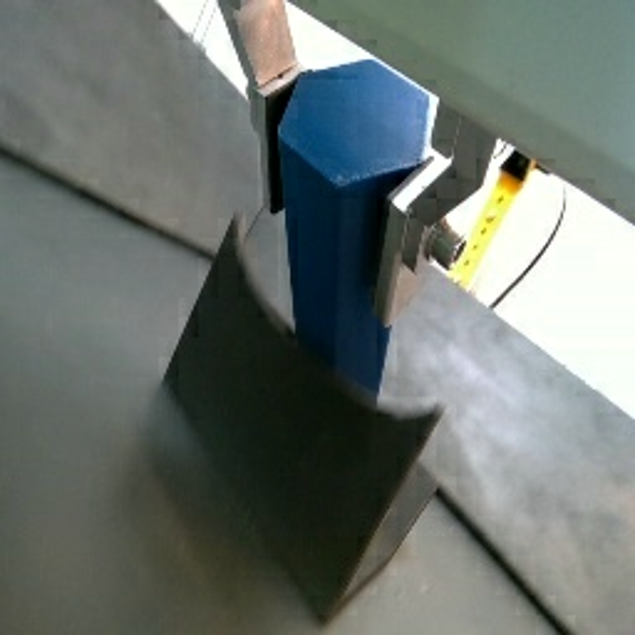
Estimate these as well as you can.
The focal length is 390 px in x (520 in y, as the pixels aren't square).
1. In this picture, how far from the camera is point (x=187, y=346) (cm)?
Close to 19.7 centimeters.
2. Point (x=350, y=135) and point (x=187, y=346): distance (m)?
Roughly 0.120 meters.
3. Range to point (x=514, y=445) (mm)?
362 millimeters or so.
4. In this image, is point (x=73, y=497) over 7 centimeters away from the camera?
yes
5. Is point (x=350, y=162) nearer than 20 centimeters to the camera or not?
yes
